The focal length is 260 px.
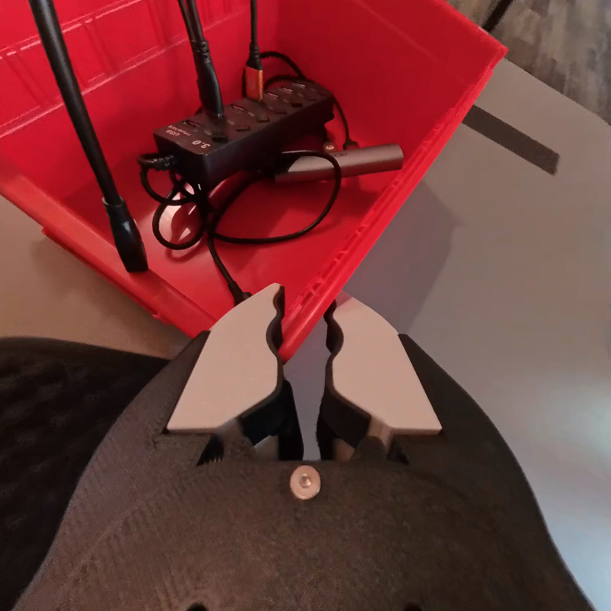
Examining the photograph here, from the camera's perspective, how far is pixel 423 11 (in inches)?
7.63

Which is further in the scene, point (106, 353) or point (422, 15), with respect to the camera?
point (422, 15)

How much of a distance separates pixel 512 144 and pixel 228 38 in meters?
0.355

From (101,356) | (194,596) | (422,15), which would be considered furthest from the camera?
(422,15)

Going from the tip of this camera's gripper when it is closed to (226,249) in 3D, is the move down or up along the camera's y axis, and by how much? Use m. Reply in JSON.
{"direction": "up", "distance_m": 0.037}

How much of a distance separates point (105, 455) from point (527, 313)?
33.4 centimetres

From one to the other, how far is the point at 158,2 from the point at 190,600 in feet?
0.966

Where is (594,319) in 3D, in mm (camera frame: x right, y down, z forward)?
(308, 14, 273)

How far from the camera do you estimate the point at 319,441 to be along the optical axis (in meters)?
0.181

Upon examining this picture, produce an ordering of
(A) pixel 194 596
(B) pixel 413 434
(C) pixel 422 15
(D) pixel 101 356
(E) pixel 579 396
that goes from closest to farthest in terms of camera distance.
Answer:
(A) pixel 194 596
(B) pixel 413 434
(D) pixel 101 356
(C) pixel 422 15
(E) pixel 579 396

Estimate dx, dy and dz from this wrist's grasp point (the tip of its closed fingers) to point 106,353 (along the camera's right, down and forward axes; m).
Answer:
(-0.122, 0.037, 0.012)

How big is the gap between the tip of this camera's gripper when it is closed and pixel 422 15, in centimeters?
23.6

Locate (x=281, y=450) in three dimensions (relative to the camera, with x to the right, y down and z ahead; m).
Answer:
(-0.016, 0.096, 0.170)

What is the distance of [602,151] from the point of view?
375 millimetres

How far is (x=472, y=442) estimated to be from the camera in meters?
0.061

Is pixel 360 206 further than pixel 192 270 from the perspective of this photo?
Yes

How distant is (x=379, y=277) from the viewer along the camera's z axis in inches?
9.19

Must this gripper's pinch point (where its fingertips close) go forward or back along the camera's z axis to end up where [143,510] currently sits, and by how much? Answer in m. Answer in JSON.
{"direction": "back", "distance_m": 0.099}

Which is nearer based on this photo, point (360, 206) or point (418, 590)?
point (418, 590)

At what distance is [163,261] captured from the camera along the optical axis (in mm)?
193

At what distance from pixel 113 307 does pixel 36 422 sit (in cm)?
7.5

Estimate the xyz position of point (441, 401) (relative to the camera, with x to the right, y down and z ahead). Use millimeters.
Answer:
(37, 26, 71)

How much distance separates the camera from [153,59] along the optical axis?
0.188 m

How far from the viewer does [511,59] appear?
181.9 centimetres

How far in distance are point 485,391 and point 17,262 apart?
0.370m

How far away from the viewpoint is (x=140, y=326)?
7.06 inches

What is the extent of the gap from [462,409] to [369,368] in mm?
26
